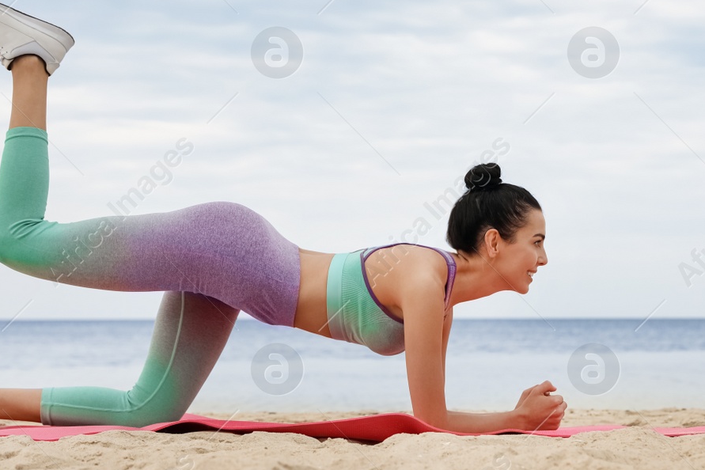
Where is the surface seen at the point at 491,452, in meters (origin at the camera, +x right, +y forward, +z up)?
(0.34, 2.04, -0.53)

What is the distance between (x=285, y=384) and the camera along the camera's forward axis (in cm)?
517

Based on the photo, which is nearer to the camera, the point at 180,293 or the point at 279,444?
the point at 279,444

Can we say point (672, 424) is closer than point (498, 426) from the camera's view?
No

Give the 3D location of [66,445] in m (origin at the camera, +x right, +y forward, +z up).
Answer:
(-0.82, 2.55, -0.61)

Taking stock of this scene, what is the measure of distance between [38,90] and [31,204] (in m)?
0.40

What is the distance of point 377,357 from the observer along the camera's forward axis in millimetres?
13123

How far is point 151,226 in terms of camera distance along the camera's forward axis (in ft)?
9.38

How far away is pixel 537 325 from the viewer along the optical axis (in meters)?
26.1

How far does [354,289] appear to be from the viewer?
3007mm

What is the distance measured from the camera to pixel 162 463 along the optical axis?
2108mm

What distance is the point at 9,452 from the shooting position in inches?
95.9

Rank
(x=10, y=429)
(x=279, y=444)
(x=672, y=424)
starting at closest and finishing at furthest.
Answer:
(x=279, y=444) → (x=10, y=429) → (x=672, y=424)

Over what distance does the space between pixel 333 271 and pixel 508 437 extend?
90cm

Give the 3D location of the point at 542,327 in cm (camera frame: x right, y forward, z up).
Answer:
(589, 2550, -289)

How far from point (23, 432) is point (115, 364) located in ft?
39.7

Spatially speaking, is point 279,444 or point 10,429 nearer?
point 279,444

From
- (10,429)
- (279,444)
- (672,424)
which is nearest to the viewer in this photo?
(279,444)

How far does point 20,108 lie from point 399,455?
176 cm

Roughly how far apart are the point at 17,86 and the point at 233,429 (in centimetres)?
137

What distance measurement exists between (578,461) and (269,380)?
220cm

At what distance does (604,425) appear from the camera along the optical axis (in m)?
3.45

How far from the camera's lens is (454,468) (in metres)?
1.94
